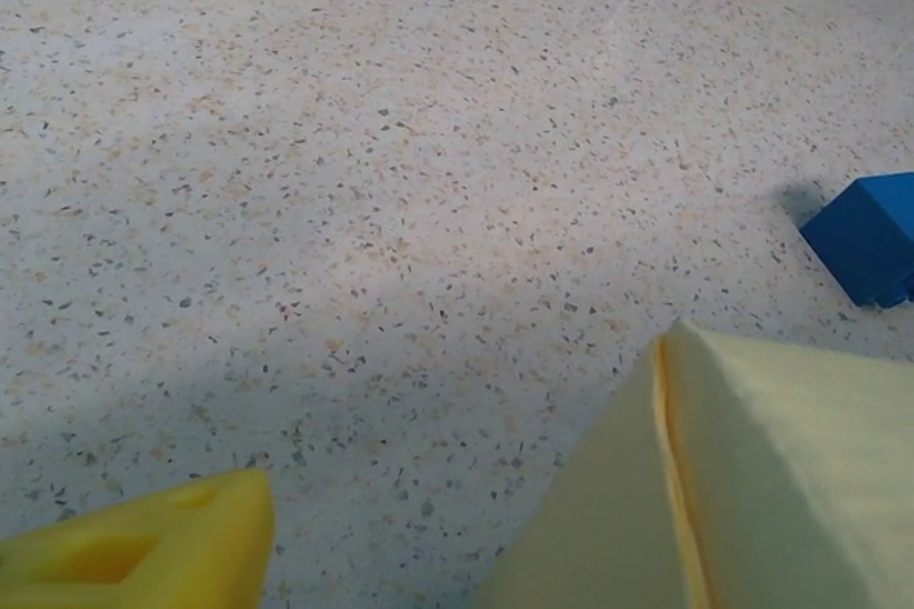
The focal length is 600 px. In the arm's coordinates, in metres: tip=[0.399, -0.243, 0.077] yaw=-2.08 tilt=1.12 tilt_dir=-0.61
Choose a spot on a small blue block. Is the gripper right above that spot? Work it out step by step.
Small blue block: at (860, 236)
Where the gripper would land: (374, 578)
Gap right in the picture ≈ 0.175 m
Gap up in the picture ≈ 0.122 m
Picture right, in the arm's axes = (cos(yaw), sin(yaw)) = (cos(-2.08), sin(-2.08)) = (-0.487, -0.873)
Picture up, in the arm's axes = (-sin(yaw), cos(yaw)) = (0.873, -0.487)
Move = gap right · picture right + gap up · picture up = 0.175 · (-0.487, -0.873) + 0.122 · (0.873, -0.487) = (0.021, -0.212) m
Goal = tip + move = (0.399, -0.243) + (0.021, -0.212) = (0.420, -0.455) m
Distance to move = √(0.021² + (-0.212)²) = 0.213 m
Lined up (within 0.02 m)? 0.213 ≥ 0.02, so no
